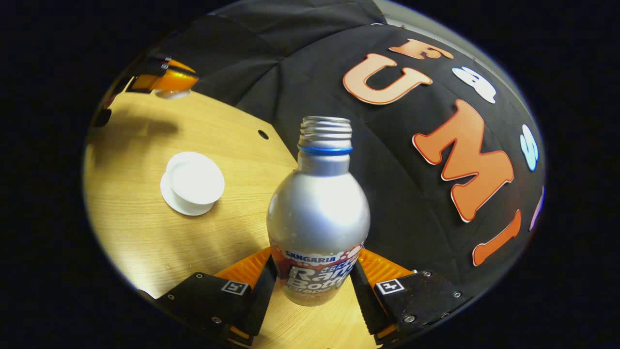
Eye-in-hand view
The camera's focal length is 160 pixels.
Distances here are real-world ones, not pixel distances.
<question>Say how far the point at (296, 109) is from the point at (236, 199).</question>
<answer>Around 51.5 cm.</answer>
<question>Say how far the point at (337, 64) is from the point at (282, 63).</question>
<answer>Around 32.0 cm.</answer>
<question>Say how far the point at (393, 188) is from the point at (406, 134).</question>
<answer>Around 18.6 cm.</answer>
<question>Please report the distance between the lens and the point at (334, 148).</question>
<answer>Maybe 7.4 cm.</answer>
